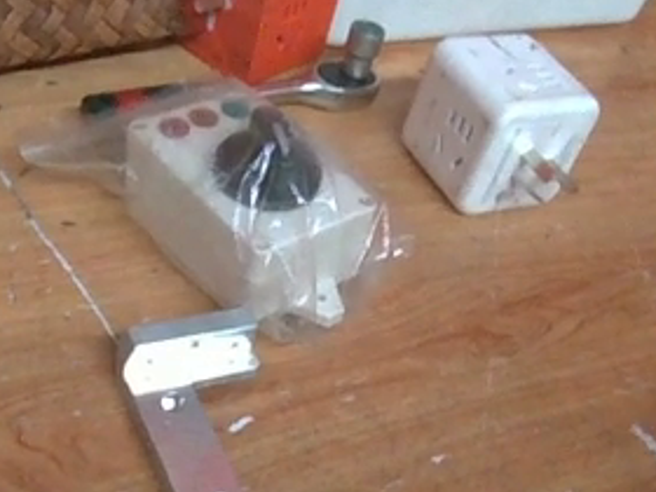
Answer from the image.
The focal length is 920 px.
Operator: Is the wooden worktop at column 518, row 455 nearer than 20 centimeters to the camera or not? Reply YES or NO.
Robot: NO
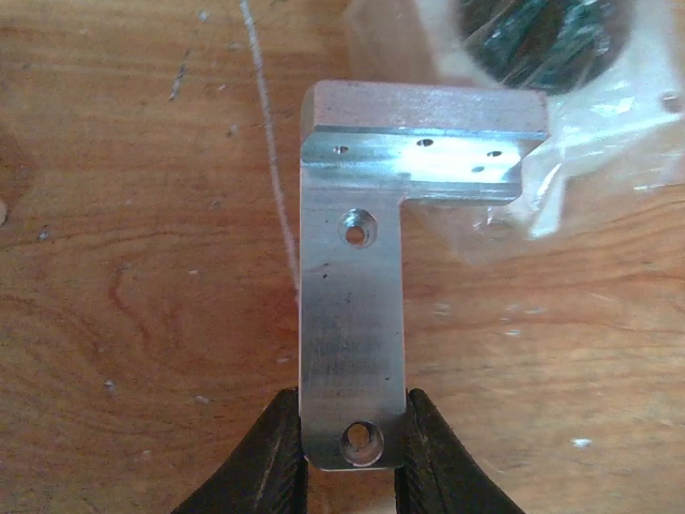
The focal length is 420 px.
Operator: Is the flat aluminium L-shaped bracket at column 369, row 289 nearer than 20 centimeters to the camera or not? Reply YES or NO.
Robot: YES
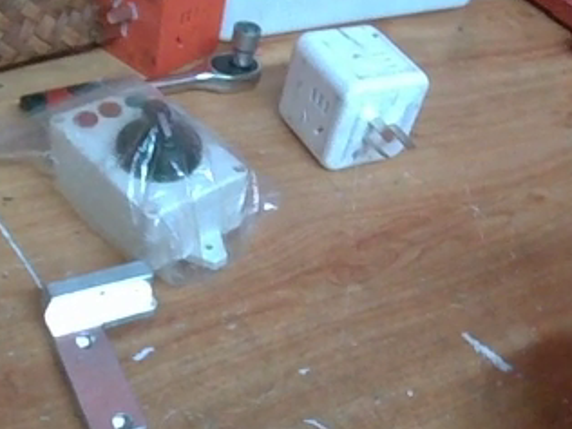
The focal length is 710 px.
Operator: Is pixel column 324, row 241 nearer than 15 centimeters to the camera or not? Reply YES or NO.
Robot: NO
